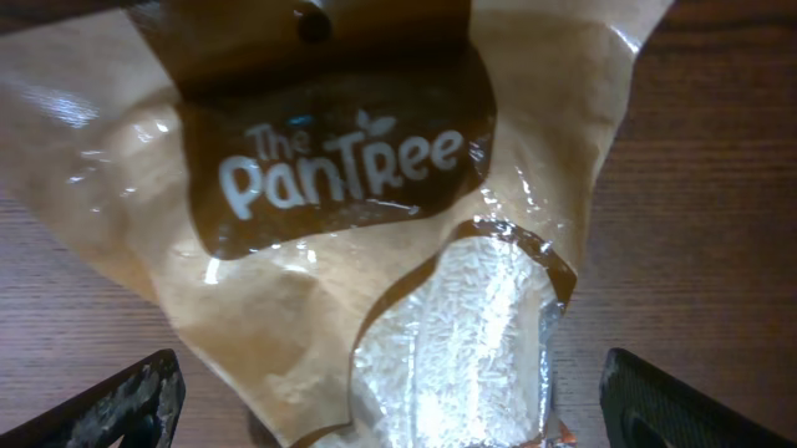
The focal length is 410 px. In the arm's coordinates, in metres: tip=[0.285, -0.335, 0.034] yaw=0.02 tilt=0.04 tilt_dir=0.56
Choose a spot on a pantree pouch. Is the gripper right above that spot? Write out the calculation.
Pantree pouch: pixel (308, 163)
Spot straight below the gripper: (392, 340)
Gap right in the image ≈ -0.018 m
Gap up in the image ≈ 0.046 m
Image right, in the arm's axes = (cos(yaw), sin(yaw)) = (cos(0.02), sin(0.02)) = (1.000, 0.020)
Image up, in the arm's axes = (-sin(yaw), cos(yaw)) = (-0.020, 1.000)
Move = gap right * image right + gap up * image up = -0.018 * (1.000, 0.020) + 0.046 * (-0.020, 1.000) = (-0.019, 0.046) m
Goal = tip + move = (0.285, -0.335) + (-0.019, 0.046) = (0.266, -0.289) m
Length of the move = sqrt((-0.019)^2 + 0.046^2) = 0.050 m
Lined up (within 0.02 m)? 0.050 >= 0.02, so no
